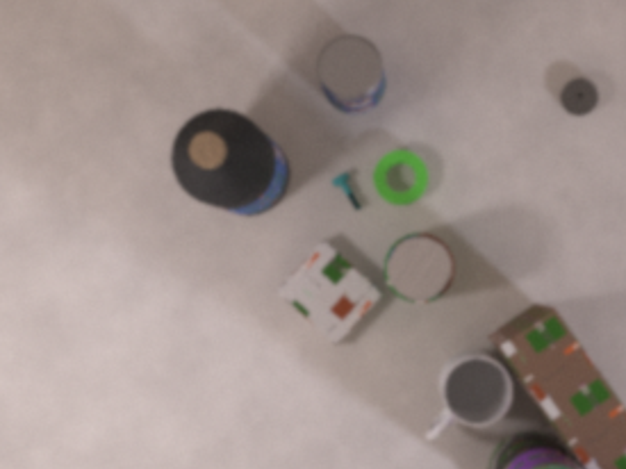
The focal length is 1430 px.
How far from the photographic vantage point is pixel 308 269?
4.871 ft

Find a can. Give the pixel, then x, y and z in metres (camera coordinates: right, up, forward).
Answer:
[351, 73], at (0.038, 0.156, 1.391)

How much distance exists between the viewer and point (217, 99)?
4.998 feet

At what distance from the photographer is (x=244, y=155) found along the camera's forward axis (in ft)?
4.111

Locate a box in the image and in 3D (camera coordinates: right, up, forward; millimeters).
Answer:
(331,292), at (19, -61, 1483)

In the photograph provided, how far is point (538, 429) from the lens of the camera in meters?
1.490

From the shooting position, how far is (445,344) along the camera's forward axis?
1.499 metres

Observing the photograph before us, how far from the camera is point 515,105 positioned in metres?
1.501

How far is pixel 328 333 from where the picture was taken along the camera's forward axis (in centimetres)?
148.2

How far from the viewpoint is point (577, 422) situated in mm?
1279

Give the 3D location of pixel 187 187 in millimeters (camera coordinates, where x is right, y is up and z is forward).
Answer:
(-112, 42, 1279)

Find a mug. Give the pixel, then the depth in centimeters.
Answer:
(472,392), 149.2 centimeters
